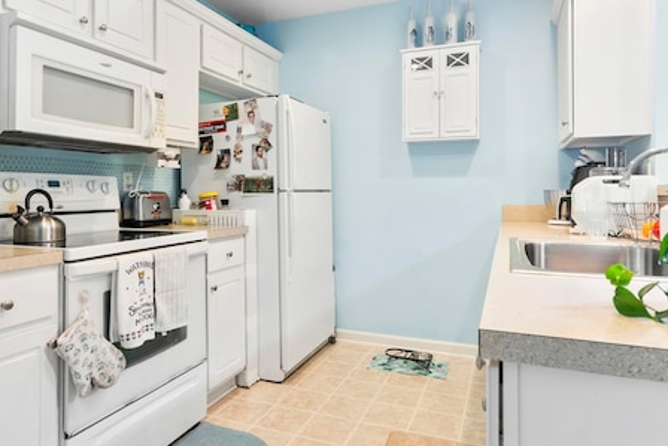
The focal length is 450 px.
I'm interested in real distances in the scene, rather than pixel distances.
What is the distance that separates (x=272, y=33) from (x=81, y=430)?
2972mm

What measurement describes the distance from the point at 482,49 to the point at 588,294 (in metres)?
2.48

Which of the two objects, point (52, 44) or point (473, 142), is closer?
point (52, 44)

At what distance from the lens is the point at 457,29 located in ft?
9.72

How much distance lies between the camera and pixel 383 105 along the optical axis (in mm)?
3240

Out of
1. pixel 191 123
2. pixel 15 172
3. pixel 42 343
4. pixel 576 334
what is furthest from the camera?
pixel 191 123

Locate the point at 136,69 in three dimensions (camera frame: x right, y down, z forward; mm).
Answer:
(-936, -729, 2034)

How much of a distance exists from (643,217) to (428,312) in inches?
63.3

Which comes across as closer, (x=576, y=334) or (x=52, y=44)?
(x=576, y=334)

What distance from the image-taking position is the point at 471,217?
309 centimetres

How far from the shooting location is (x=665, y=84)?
2.06 metres

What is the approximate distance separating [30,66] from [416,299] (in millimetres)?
2638

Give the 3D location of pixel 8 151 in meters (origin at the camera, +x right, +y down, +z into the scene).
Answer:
(-1.44, -0.32, 1.91)

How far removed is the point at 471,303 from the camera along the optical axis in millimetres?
3130

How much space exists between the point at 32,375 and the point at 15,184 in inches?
36.1

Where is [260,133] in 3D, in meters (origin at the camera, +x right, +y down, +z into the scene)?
(-0.44, -0.54, 2.63)

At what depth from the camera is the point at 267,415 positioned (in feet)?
7.62

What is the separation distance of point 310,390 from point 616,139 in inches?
86.6

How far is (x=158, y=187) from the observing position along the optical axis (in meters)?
2.73

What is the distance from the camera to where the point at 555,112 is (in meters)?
2.87

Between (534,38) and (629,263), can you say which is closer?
(629,263)

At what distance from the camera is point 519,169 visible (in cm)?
297

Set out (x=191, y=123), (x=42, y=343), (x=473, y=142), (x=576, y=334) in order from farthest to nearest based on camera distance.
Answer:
1. (x=473, y=142)
2. (x=191, y=123)
3. (x=42, y=343)
4. (x=576, y=334)
